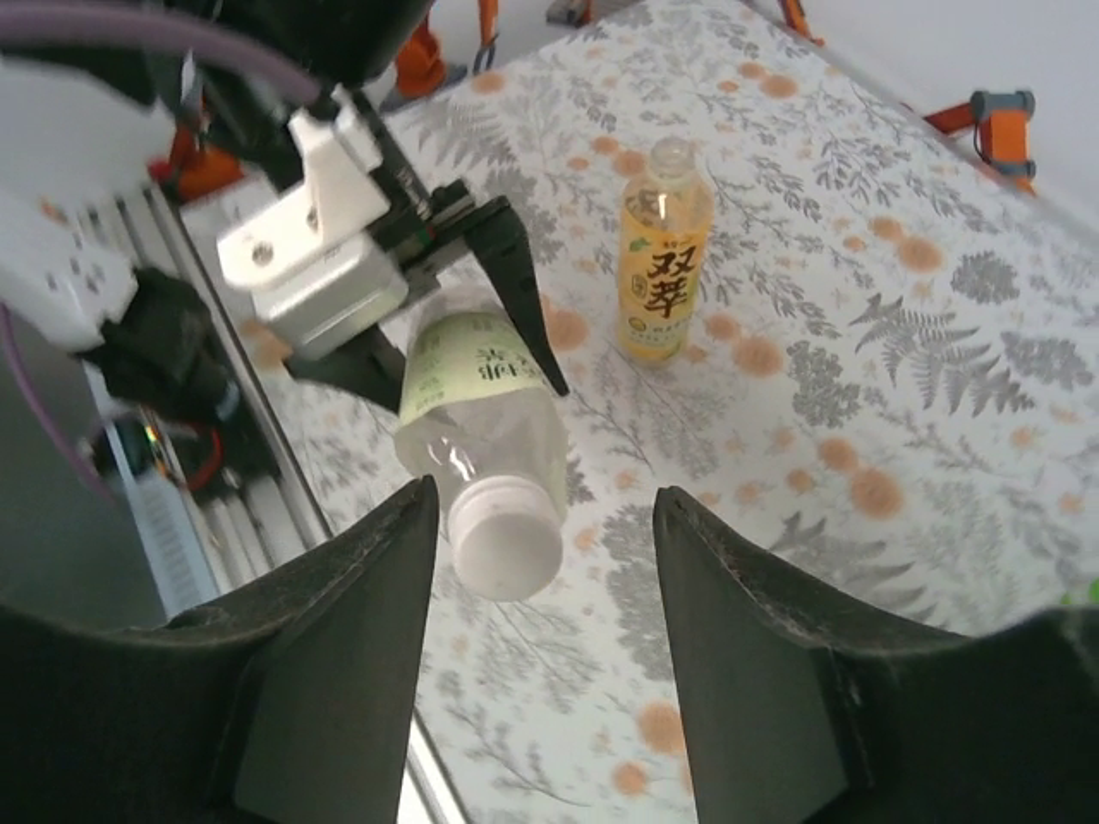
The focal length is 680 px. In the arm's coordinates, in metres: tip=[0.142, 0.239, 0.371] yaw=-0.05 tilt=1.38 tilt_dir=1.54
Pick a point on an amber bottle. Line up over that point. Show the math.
Amber bottle: pixel (667, 258)
Where the gripper would land: (556, 547)
Offset right in the picture ≈ 0.061 m
Offset up in the picture ≈ 0.258 m
Picture right, in the arm's axes = (cos(yaw), sin(yaw)) = (cos(-0.05), sin(-0.05)) = (0.999, -0.050)
Picture up, in the arm's axes = (-sin(yaw), cos(yaw)) = (0.050, 0.999)
Move = offset right × picture right + offset up × picture up = 0.061 × (0.999, -0.050) + 0.258 × (0.050, 0.999) = (0.074, 0.255) m
Target = tip + move = (0.142, 0.239) + (0.074, 0.255) = (0.216, 0.494) m
Distance to move = √(0.074² + 0.255²) = 0.266 m
Lined up already (within 0.02 m)? 0.266 ≥ 0.02, so no
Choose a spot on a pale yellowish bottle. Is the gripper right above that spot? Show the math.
Pale yellowish bottle: pixel (473, 387)
Where the gripper would land: (556, 547)
Offset right in the picture ≈ -0.028 m
Offset up in the picture ≈ 0.056 m
Picture right, in the arm's axes = (cos(yaw), sin(yaw)) = (cos(-0.05), sin(-0.05)) = (0.999, -0.050)
Picture up, in the arm's axes = (-sin(yaw), cos(yaw)) = (0.050, 0.999)
Move = offset right × picture right + offset up × picture up = -0.028 × (0.999, -0.050) + 0.056 × (0.050, 0.999) = (-0.025, 0.057) m
Target = tip + move = (0.142, 0.239) + (-0.025, 0.057) = (0.117, 0.296) m
Distance to move = √((-0.025)² + 0.057²) = 0.062 m
Lined up (within 0.02 m)? 0.062 ≥ 0.02, so no
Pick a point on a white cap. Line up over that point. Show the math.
White cap: pixel (503, 533)
Where the gripper would land: (556, 547)
Offset right in the picture ≈ -0.013 m
Offset up in the picture ≈ 0.002 m
Picture right, in the arm's axes = (cos(yaw), sin(yaw)) = (cos(-0.05), sin(-0.05)) = (0.999, -0.050)
Picture up, in the arm's axes = (-sin(yaw), cos(yaw)) = (0.050, 0.999)
Move = offset right × picture right + offset up × picture up = -0.013 × (0.999, -0.050) + 0.002 × (0.050, 0.999) = (-0.013, 0.003) m
Target = tip + move = (0.142, 0.239) + (-0.013, 0.003) = (0.129, 0.242) m
Distance to move = √((-0.013)² + 0.003²) = 0.013 m
Lined up already (within 0.02 m)? 0.013 < 0.02, so yes
